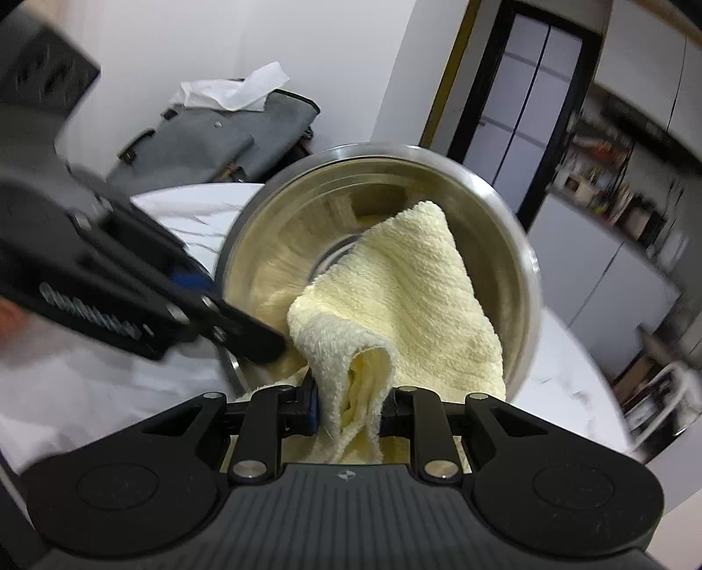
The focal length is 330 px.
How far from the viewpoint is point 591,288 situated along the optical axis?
1.44 m

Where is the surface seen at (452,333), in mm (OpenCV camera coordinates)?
(42, 14, 125)

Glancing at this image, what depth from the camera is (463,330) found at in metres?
0.12

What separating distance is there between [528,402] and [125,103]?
957 millimetres

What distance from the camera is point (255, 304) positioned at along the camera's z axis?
0.15 m

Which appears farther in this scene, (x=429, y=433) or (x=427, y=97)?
(x=427, y=97)

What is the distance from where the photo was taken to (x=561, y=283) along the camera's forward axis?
1.55m

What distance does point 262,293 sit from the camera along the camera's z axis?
0.473 ft

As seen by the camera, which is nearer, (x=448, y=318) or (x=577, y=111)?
(x=448, y=318)

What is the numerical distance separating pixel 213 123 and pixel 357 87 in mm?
287

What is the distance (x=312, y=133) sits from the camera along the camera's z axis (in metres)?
0.62

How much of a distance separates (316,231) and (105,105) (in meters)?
0.82

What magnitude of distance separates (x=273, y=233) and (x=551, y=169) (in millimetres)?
2360

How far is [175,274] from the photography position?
142mm

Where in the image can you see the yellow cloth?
[408,307]

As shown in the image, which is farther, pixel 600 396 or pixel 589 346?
pixel 589 346

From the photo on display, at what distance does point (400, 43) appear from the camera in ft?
1.51

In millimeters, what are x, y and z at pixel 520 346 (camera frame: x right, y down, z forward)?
(74, 21, 124)
